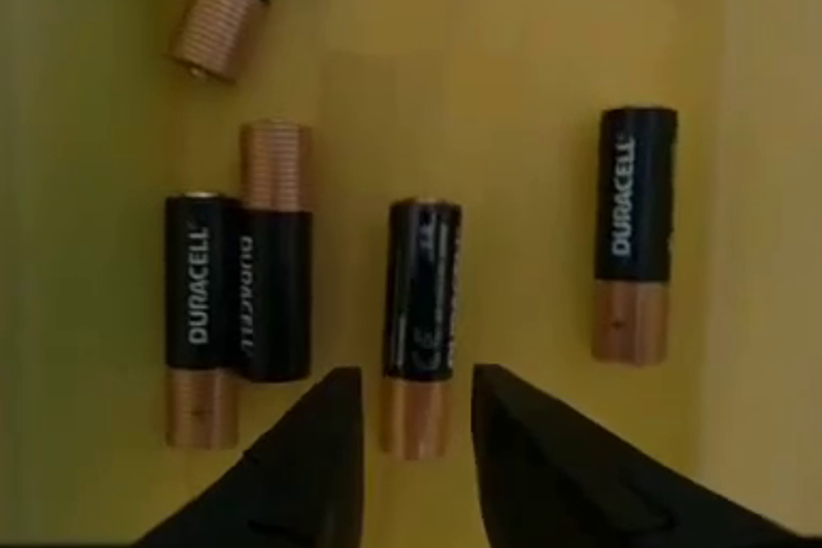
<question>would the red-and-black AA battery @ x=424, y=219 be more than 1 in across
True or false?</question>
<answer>false</answer>
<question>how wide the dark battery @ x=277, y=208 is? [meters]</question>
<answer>approximately 0.013 m</answer>
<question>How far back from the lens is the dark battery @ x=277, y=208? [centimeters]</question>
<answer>approximately 12.6 cm</answer>
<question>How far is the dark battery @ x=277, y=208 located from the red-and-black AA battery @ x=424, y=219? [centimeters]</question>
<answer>approximately 2.7 cm</answer>
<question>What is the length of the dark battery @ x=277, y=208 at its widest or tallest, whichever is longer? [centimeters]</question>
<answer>approximately 4.8 cm</answer>
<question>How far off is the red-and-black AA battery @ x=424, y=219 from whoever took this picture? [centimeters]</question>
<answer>approximately 12.6 cm</answer>
